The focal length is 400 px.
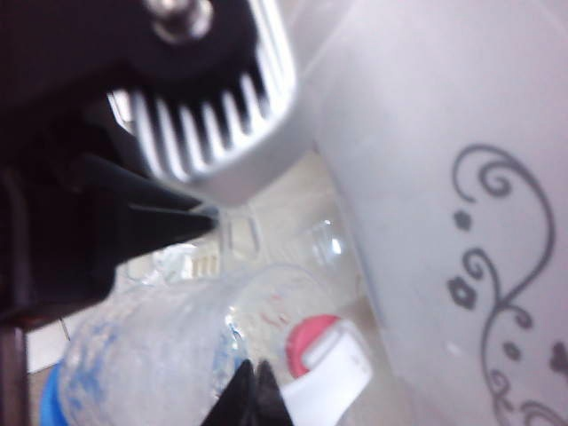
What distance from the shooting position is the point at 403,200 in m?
0.08

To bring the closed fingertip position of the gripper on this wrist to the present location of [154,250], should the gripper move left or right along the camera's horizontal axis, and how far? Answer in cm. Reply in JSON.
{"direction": "left", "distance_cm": 3.2}

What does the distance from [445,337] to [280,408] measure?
1.43 inches

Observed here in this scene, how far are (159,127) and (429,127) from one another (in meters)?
0.05

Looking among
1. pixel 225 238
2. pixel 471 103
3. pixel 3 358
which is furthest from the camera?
pixel 225 238

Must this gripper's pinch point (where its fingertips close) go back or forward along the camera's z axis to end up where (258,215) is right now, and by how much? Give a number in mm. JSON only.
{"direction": "forward", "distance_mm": 63}

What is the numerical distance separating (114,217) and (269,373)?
2.03 inches

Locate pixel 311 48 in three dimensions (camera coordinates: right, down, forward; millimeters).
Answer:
(5, -38, 94)

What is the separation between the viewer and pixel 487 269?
0.07 m

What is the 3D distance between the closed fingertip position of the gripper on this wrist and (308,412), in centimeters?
1.9

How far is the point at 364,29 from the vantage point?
0.259 feet

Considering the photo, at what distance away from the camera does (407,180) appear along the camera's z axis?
8.0 centimetres

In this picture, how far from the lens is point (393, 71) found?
76 millimetres

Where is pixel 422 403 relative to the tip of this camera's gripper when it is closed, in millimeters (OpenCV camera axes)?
(41, 8, 1)

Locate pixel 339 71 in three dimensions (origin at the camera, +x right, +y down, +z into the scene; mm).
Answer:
(11, -31, 88)

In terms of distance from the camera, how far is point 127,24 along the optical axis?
0.04 meters

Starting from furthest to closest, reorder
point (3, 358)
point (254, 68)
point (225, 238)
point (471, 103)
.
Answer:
point (225, 238), point (3, 358), point (471, 103), point (254, 68)

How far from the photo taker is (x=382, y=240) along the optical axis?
3.62 inches

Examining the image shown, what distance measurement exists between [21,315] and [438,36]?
9.0 centimetres

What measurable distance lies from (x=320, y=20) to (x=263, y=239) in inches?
3.46

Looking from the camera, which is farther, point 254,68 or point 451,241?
point 451,241

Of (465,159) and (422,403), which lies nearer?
(465,159)

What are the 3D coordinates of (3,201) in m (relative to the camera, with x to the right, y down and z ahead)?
(-0.058, -0.002, 0.082)

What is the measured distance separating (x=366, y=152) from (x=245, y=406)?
0.06m

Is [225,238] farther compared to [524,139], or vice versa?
[225,238]

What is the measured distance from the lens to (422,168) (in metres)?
0.08

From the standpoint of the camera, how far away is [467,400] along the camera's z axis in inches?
3.27
